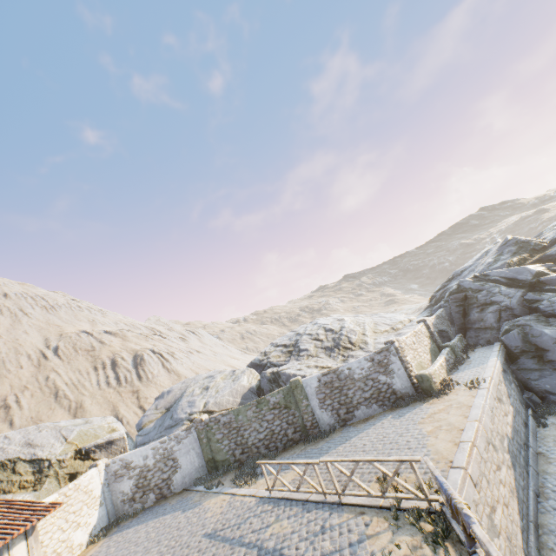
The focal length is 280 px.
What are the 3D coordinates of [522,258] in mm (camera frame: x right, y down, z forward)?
(21250, -1698, 24156)

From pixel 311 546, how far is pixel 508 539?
17.9 feet

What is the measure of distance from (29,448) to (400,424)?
21.1 metres

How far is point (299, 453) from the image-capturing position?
14.0 metres

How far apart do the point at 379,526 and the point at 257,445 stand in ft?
32.6

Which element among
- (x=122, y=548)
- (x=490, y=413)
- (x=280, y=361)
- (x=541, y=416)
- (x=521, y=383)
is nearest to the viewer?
(x=490, y=413)

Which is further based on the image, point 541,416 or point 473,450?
point 541,416

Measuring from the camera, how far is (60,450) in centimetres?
1662

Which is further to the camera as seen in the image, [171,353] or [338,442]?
[171,353]

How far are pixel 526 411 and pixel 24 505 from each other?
73.6ft

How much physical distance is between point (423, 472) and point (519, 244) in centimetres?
2549

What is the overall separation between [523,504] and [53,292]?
101m

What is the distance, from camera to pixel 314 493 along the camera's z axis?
9.74 metres

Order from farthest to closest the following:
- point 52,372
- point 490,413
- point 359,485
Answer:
point 52,372, point 490,413, point 359,485

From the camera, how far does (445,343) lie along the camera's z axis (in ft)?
63.1

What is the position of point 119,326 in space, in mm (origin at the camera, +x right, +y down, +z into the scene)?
(-39316, 11956, 68938)

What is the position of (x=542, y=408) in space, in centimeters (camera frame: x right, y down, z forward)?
(1427, 705, 1500)

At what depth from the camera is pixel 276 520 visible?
920 cm

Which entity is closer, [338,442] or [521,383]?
[338,442]

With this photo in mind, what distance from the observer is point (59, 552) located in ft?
40.4

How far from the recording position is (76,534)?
519 inches

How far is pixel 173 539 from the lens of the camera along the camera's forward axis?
10727 mm

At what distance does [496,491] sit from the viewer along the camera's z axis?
8453 mm
